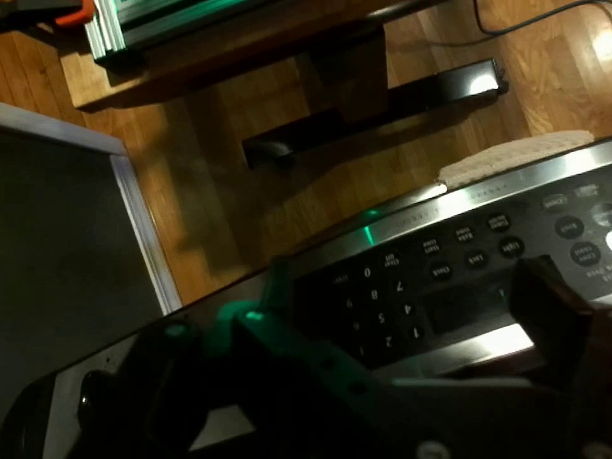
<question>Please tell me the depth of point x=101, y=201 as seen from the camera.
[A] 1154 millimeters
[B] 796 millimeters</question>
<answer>A</answer>
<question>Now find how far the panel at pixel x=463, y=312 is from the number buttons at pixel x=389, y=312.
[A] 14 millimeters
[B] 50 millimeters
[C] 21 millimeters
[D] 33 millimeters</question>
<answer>B</answer>
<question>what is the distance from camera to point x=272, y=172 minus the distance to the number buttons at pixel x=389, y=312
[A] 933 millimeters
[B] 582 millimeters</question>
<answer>A</answer>
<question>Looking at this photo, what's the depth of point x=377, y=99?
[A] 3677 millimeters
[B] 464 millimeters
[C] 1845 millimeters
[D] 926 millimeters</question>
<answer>D</answer>
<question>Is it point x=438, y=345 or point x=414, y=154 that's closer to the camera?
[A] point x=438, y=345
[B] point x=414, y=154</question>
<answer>A</answer>
